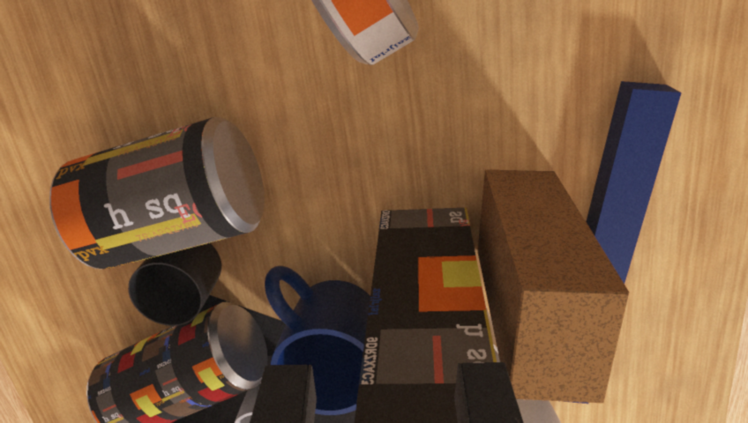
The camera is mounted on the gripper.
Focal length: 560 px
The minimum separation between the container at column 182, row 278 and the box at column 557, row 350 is 18.9 cm.
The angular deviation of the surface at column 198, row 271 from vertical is 0°.
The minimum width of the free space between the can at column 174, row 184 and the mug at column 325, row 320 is 3.4 cm.
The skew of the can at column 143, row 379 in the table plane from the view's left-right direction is 29°.
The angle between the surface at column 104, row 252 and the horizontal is 25°.
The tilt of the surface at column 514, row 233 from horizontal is 90°.
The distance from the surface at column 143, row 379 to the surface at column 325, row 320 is 14.2 cm.
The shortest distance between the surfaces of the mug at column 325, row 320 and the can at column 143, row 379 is 2.2 cm.
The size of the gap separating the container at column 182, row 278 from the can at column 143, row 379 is 0.5 cm.
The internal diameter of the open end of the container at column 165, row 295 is 4.9 cm.
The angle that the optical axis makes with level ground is 64°.
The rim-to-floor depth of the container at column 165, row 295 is 3.8 cm.
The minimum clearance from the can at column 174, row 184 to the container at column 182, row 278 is 0.4 cm.
